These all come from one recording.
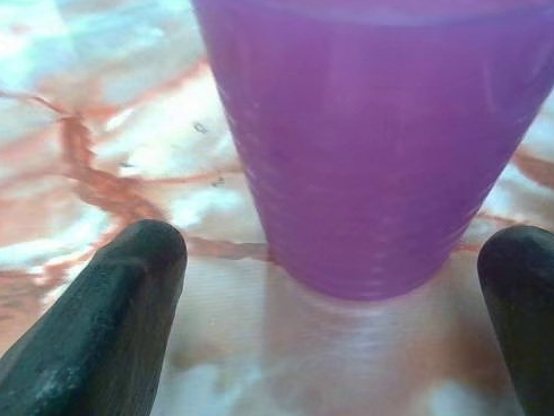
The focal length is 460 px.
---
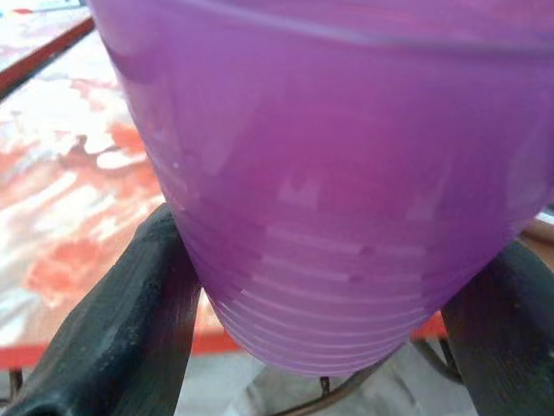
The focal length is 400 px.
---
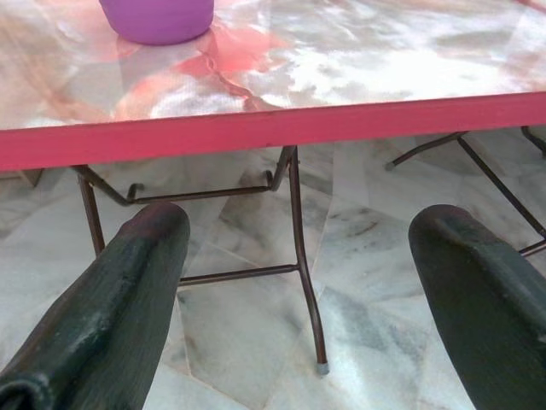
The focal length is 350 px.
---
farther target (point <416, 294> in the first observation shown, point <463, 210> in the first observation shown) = point <416, 294> in the first observation shown
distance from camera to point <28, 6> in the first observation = 12 in
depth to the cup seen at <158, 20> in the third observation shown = 7 in
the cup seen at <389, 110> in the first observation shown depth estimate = 3 in
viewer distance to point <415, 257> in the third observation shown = 4 in
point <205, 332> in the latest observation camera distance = 31 in
